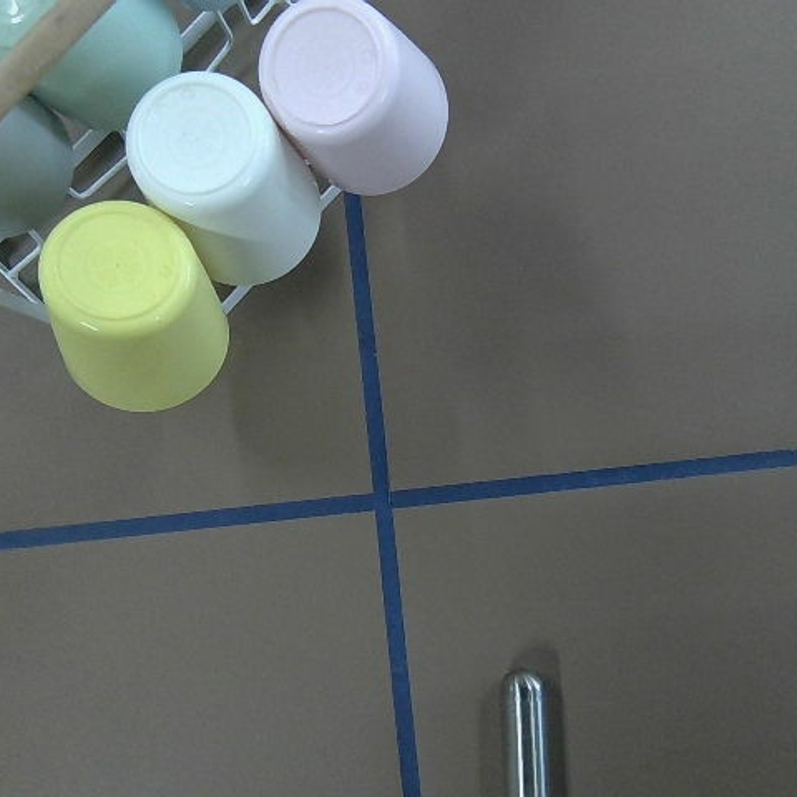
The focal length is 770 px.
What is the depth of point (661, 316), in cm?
44.3
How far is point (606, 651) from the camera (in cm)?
42.6
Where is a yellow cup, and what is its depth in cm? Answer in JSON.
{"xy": [128, 291], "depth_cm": 29.1}
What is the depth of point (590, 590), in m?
0.429
